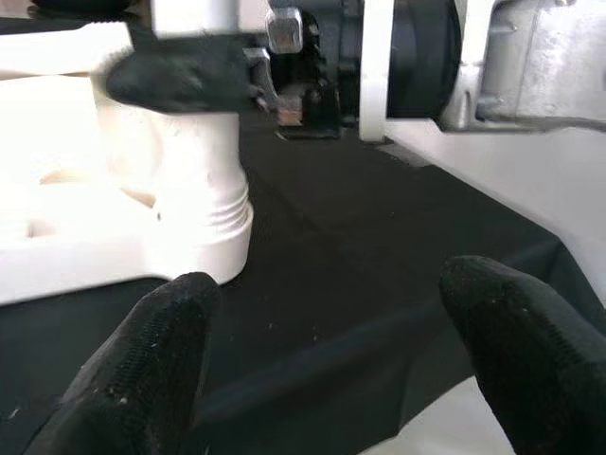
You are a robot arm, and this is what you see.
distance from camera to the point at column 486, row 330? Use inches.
~3.1 in
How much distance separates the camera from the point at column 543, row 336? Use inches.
~2.6 in
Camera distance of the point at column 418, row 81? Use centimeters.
~12.7 cm
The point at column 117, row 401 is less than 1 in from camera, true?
No
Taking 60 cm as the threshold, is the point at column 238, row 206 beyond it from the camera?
No
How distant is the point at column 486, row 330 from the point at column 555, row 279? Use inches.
~12.2 in
